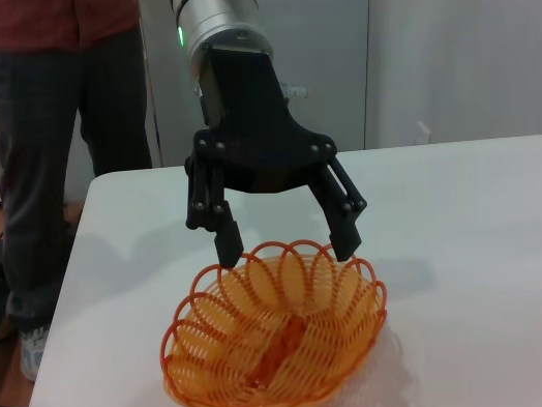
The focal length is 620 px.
A straight line from the surface at x=260, y=312 to the surface at x=422, y=307 would be 5 inches long.
A straight line from the surface at x=14, y=253 to the surface at x=330, y=157 would be 42 inches long.
A straight line from the surface at x=509, y=64 to the surface at x=463, y=22 would be 8 inches long.
Comparing the surface at x=463, y=22 and the surface at x=330, y=157, the more distant object is the surface at x=463, y=22.
